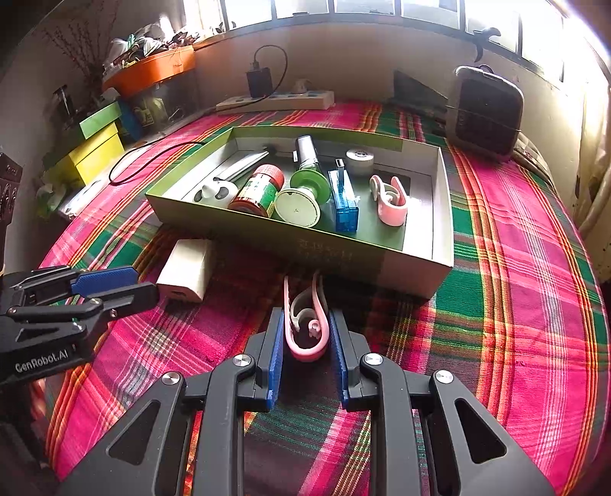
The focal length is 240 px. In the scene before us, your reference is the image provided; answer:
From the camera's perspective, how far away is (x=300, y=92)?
0.39m

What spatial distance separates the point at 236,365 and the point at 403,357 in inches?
3.40

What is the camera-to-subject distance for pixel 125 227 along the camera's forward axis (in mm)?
208

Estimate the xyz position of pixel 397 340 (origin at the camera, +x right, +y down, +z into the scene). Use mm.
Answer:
(51, 46, 117)

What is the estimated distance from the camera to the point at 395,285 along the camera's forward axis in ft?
0.43

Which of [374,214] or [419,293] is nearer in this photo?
[419,293]

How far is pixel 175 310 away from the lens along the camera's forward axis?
140mm

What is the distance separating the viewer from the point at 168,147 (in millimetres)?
347

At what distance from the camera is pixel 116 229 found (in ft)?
0.68

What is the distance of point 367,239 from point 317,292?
0.06m

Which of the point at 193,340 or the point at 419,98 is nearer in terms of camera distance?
the point at 193,340

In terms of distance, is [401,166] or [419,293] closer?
[419,293]

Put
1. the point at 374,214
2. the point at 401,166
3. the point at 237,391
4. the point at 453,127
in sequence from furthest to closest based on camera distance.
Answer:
the point at 453,127 → the point at 401,166 → the point at 374,214 → the point at 237,391

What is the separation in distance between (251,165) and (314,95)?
0.27m

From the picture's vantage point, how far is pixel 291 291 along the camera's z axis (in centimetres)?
14.3

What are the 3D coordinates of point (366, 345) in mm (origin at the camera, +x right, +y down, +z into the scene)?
(25, 36, 89)

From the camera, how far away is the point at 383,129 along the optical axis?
301 mm

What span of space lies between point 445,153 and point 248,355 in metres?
0.32

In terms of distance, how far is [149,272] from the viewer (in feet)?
0.53

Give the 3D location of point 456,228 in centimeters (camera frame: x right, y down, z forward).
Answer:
(12.7, -2.3, 16.5)

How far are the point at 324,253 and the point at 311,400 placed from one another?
0.08 m

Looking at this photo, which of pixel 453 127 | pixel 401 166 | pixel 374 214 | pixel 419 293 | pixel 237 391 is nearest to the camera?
pixel 237 391

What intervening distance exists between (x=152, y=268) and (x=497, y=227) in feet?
1.00
